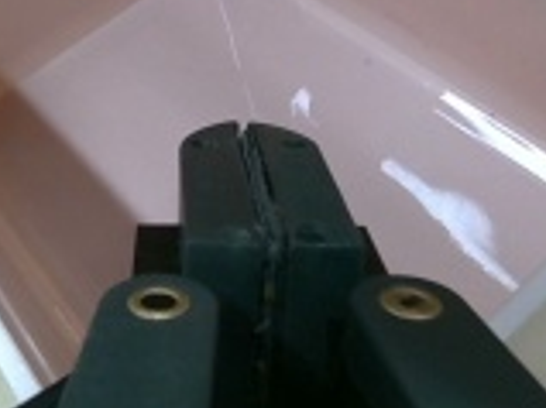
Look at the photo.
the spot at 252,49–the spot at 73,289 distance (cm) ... 11.1
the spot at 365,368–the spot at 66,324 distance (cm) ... 16.9
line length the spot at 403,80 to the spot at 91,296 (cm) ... 12.8
